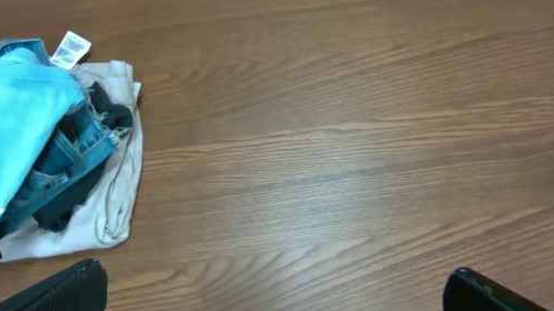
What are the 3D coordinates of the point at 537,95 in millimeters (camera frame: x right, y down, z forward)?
(404, -93, 546)

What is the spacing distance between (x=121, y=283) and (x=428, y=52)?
0.555 meters

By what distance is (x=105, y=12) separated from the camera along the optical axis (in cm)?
57.5

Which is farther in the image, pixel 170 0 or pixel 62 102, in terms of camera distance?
pixel 170 0

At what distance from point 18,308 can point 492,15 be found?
71.7 cm

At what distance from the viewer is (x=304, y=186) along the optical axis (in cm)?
49.0

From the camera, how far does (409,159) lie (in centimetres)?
50.7

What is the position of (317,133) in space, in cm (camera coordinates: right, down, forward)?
(5.8, -3.1, 51.6)

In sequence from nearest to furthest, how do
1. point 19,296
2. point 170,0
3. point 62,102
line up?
point 19,296 < point 62,102 < point 170,0

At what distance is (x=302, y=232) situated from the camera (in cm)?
47.1

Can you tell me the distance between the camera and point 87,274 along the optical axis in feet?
0.286

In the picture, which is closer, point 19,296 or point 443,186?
point 19,296

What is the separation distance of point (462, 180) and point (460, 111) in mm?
107

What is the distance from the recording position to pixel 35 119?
1.093 ft

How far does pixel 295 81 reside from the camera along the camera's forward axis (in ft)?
1.780

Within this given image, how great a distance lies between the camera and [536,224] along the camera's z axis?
1.582ft

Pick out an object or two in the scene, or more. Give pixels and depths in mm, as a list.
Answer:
- white tag (72, 47): 524 mm
- denim garment (68, 163): 379 mm
- beige cloth (121, 184): 460 mm

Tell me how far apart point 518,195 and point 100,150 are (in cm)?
55.0
